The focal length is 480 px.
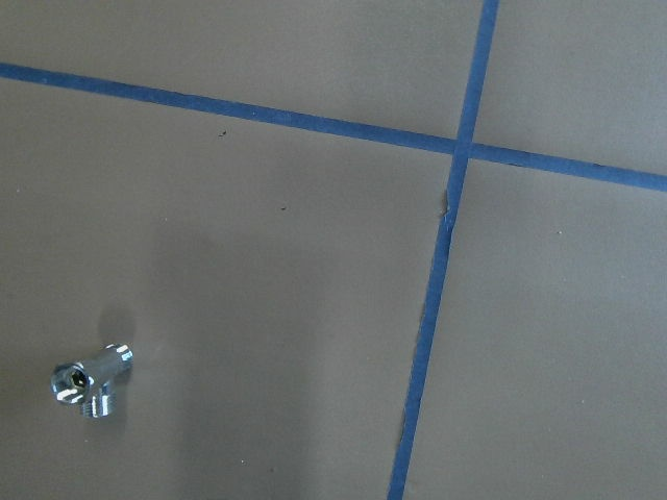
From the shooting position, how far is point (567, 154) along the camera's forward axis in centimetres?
31.5

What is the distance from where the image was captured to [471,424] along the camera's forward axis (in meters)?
0.32

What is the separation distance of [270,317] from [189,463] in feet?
0.38

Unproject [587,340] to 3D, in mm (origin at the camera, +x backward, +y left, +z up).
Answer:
(-318, -166, -61)

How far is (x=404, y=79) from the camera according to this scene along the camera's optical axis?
319 mm

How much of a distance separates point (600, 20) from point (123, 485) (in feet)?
1.47

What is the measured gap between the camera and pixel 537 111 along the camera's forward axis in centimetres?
31.5

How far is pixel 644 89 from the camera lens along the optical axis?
312 mm

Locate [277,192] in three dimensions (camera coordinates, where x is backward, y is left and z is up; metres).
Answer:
(-0.324, 0.038, 0.038)

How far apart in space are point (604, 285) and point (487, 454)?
136 millimetres

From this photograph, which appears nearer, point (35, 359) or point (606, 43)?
point (606, 43)

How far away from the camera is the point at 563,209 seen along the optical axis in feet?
1.04

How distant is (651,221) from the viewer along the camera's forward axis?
314 millimetres

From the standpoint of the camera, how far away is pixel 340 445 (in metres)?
0.33

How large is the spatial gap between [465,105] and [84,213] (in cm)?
26.7

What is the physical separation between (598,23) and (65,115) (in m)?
0.36

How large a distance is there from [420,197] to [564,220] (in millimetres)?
95

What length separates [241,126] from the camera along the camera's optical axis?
32.5 cm

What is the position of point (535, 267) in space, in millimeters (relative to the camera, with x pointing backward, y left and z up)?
(-318, -132, -12)
